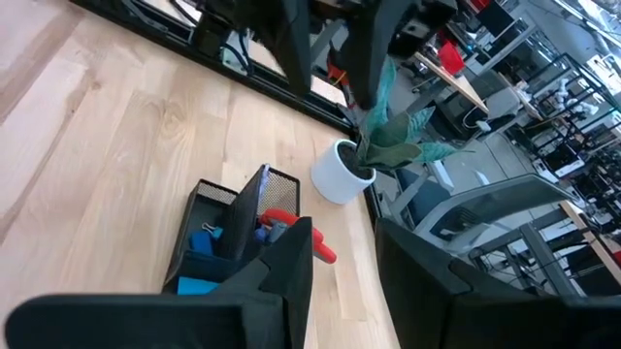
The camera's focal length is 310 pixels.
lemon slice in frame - False.
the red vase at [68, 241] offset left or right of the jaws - Not visible.
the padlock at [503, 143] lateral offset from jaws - No padlock in this image.
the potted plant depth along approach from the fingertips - 0.39 m.
